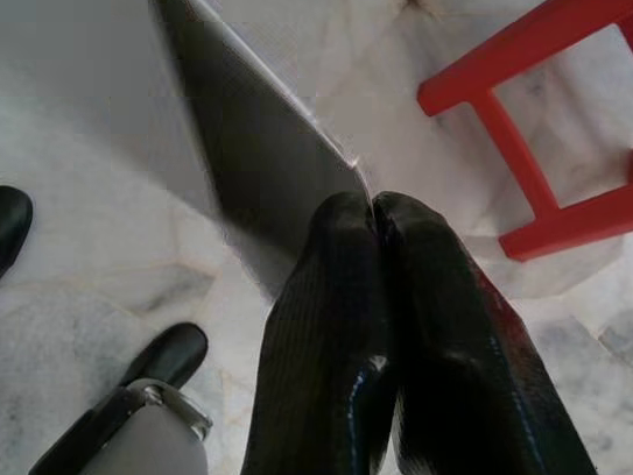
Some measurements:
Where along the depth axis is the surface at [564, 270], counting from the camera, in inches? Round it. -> About 34 in
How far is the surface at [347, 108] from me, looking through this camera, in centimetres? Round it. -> About 79 cm
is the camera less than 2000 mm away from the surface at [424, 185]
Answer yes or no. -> Yes
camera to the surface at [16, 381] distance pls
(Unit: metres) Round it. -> About 0.60 m
